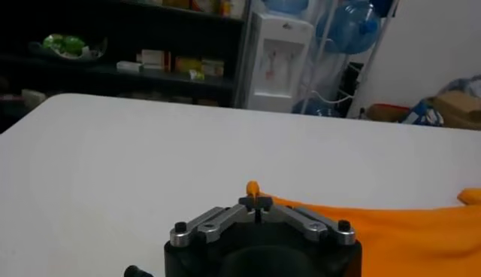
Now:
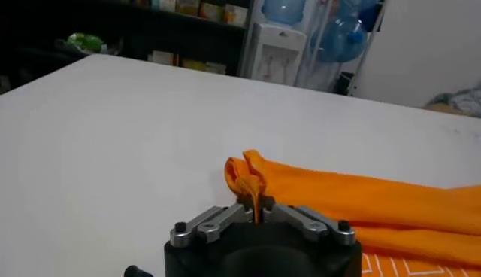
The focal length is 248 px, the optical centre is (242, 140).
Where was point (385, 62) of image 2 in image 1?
[396, 48]
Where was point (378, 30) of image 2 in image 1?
[393, 15]
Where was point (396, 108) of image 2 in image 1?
[445, 133]
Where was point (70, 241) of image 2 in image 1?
out of view
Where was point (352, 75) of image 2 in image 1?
[361, 66]
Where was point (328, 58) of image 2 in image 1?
[335, 48]
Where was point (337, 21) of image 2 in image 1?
[348, 8]
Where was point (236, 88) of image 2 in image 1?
[248, 133]
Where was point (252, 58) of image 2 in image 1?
[253, 54]
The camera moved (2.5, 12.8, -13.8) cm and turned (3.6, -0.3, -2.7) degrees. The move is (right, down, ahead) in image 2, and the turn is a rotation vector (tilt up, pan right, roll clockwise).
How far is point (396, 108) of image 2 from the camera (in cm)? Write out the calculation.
Same point in image 1: (445, 133)
Lens distortion: small
Corrected for the turn = (445, 133) rotated by (-3.6, 0.3, 2.7) degrees = (447, 158)
Parallax in x = 447 − 396 = 51 px
Pixels from centre = 447 − 242 = 205 px
Depth = (focal length × move right − pixels from centre × move ahead) / parallax = (248 × 2.5 − 205 × (-13.8)) / 51 = (620 − (-2829)) / 51 = 3449 / 51 = 67.6 cm
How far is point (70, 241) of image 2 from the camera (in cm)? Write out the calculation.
Same point in image 1: out of view, so can't triangulate
Depth by eye ≈ 16.6 cm
